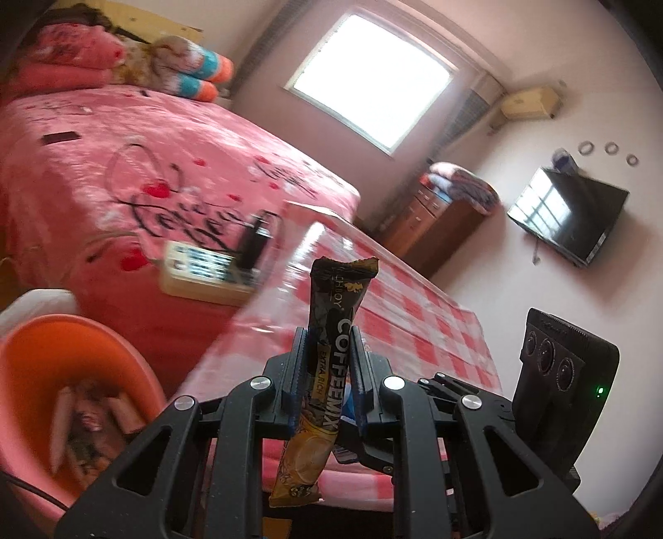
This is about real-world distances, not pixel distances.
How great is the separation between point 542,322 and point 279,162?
119.2 cm

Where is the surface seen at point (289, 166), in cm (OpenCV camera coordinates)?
(-18.7, -51.7, 117.5)

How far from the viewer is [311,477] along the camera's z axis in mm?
98

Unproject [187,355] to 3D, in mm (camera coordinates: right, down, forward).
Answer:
(-188, 113, 289)

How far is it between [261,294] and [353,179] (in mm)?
2609

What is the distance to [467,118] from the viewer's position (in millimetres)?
2053

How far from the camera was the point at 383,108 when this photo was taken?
234.3cm

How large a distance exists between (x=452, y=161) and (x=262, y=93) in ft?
7.336

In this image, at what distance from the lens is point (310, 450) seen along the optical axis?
103 millimetres

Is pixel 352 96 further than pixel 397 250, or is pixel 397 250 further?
pixel 352 96

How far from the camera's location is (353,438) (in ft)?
0.350

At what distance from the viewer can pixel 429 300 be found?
58.8cm

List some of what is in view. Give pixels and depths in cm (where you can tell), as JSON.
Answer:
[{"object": "red-checked table", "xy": [414, 315], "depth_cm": 47.6}, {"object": "wall TV", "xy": [568, 216]}, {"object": "wooden dresser", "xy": [439, 216], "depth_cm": 163.6}, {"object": "orange-pink bin", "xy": [46, 373]}, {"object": "white power strip", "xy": [203, 270], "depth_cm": 33.2}, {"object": "pink bed", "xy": [124, 174], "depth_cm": 41.1}]

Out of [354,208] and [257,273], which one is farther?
[354,208]

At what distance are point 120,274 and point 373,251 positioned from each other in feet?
1.655

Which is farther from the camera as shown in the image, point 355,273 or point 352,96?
point 352,96

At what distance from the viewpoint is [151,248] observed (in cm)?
32.4

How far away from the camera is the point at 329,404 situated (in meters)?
0.108
